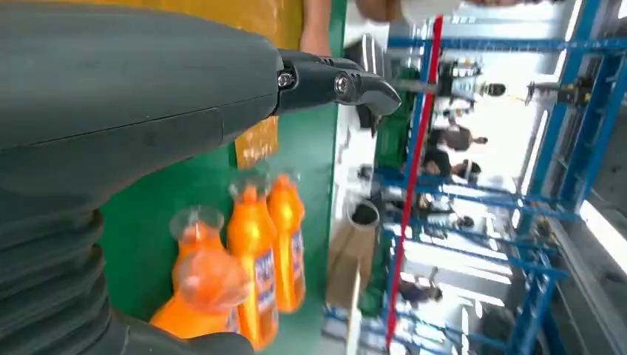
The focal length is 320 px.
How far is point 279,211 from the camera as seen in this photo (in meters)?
0.55

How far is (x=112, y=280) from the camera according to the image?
12.97 inches

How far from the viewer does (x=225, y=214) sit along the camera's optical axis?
1.600ft

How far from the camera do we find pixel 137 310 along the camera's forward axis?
363 mm

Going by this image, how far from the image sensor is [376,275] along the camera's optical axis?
2.93 meters

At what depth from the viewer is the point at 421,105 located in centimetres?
237.9

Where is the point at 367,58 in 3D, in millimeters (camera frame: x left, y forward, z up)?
(-135, 889, 341)

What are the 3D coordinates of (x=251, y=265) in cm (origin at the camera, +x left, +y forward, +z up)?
(10.2, 48.1, -13.1)

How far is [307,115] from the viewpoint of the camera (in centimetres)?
70.8

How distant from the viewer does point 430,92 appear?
229.6cm

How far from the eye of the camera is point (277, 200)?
1.806 feet

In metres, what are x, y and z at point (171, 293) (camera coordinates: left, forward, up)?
(0.191, 0.407, -0.147)
